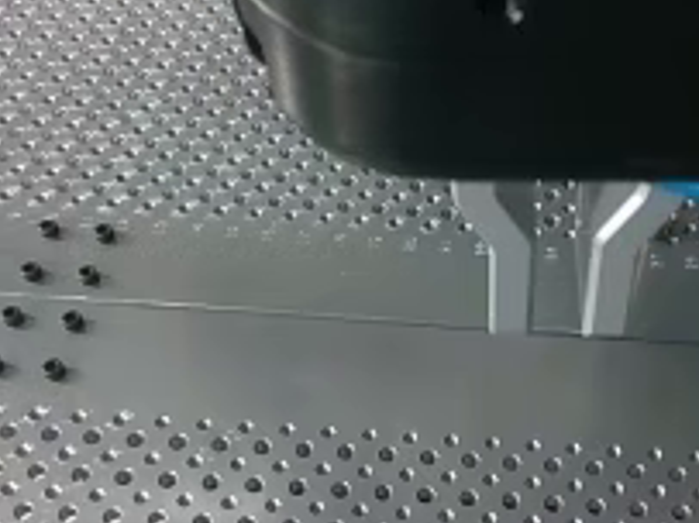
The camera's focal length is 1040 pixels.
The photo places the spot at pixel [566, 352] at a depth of 21.1 in.
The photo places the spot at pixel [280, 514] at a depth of 19.1 in.
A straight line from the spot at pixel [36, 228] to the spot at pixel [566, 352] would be 11.8 in long.
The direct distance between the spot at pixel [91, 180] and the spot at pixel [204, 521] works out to 9.1 in.
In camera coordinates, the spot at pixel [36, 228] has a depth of 23.8 in.
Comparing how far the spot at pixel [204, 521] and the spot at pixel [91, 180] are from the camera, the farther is the spot at pixel [91, 180].
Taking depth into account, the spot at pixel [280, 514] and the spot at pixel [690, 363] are 8.7 in apart.
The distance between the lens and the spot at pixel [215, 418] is 20.5 in.
